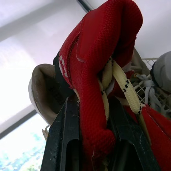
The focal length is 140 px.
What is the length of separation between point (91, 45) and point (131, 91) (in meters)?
0.03

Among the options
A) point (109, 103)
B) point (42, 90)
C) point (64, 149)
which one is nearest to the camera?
point (64, 149)

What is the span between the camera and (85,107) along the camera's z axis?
6.4 centimetres

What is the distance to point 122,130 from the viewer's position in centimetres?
6.5

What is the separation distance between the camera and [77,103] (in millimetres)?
77

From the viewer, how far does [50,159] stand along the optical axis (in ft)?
0.18

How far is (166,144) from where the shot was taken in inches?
2.86

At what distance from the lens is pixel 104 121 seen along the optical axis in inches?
2.47

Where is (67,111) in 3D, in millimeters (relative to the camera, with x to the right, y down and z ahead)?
(-9, 13, 71)

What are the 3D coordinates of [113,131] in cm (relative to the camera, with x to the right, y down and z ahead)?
(1.3, 2.1, 6.5)

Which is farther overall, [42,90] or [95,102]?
[42,90]

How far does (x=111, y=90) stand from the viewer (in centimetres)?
7.7

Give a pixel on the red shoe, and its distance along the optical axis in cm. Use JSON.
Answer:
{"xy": [100, 81], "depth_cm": 7.1}

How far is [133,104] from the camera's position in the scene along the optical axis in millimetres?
75

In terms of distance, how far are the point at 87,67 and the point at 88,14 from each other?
0.04 meters

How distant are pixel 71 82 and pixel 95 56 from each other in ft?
0.09

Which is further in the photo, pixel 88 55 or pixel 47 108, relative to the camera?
pixel 47 108
